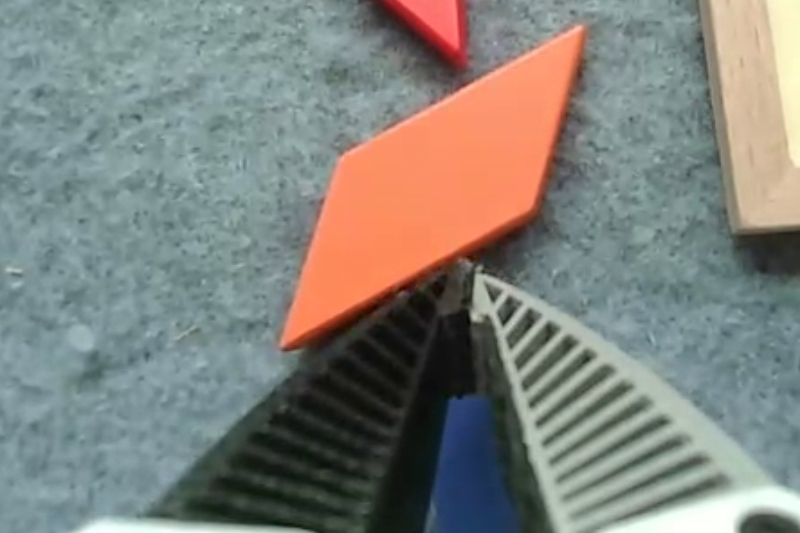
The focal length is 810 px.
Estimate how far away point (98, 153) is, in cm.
15.4
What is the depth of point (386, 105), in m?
0.151
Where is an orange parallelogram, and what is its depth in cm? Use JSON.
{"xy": [422, 195], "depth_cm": 13.8}
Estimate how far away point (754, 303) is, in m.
0.137
